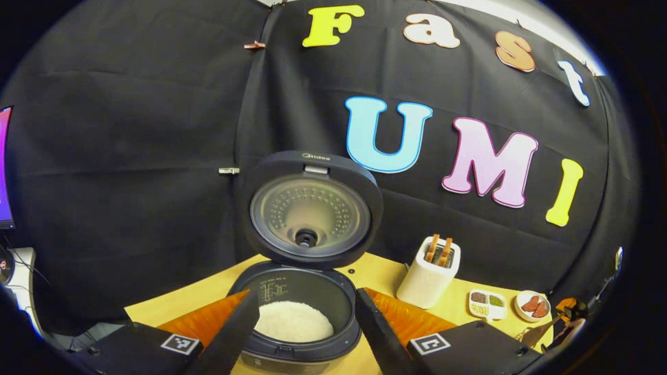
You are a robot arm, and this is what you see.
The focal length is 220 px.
further back: the spot at pixel <257, 102> or the spot at pixel <369, 34> - The spot at pixel <257, 102>
the spot at pixel <434, 111> z-depth - 71.9 centimeters
viewer distance to the spot at pixel <388, 98> - 78.0 centimeters
the spot at pixel <139, 174> depth - 56.5 centimeters
depth to the spot at pixel <233, 113> - 90.8 centimeters
Euclidean the spot at pixel <369, 34>–the spot at pixel <311, 65> - 32.8 centimeters
